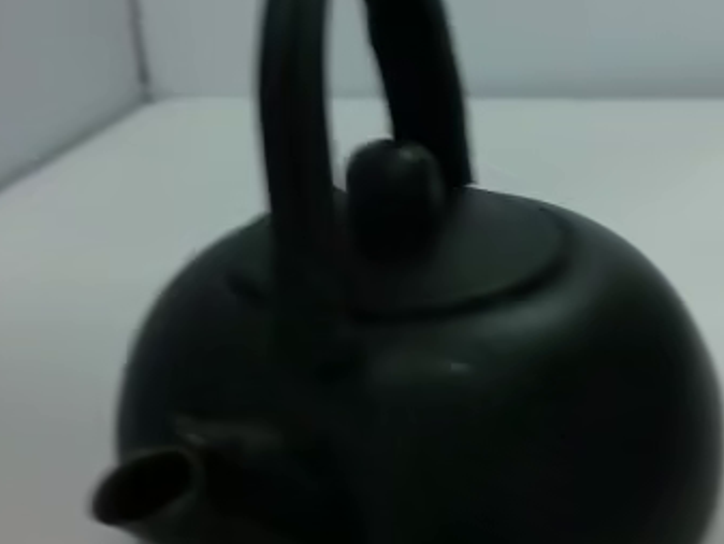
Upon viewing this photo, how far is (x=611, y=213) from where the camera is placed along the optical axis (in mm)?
533

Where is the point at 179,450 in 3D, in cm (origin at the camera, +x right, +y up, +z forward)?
(-2.8, -2.7, 19.9)

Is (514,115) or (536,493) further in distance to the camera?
(514,115)

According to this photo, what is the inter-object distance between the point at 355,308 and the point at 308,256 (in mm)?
14

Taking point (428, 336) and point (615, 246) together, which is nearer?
point (428, 336)

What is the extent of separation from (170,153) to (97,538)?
0.35 m

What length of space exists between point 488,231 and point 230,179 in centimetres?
35.6

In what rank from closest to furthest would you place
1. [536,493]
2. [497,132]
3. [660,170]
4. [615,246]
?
1. [536,493]
2. [615,246]
3. [660,170]
4. [497,132]

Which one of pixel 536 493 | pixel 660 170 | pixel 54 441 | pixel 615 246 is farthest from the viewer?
pixel 660 170

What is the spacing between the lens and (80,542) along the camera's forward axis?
1.112ft

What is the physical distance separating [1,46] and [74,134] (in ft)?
0.26

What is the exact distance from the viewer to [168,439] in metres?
0.26

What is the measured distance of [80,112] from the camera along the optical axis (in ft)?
2.29

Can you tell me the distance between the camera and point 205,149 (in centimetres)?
66.5

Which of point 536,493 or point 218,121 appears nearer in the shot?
point 536,493

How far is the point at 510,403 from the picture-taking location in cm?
24.1

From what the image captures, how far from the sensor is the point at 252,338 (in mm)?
252

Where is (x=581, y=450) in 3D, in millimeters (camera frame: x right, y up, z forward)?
(40, -33, 244)

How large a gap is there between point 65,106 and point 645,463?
49.6 cm

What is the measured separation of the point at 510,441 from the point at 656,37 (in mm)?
485

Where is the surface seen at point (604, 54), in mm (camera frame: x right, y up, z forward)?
(126, 114, 694)

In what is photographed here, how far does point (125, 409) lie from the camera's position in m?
0.28

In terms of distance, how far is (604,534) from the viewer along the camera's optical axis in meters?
0.25
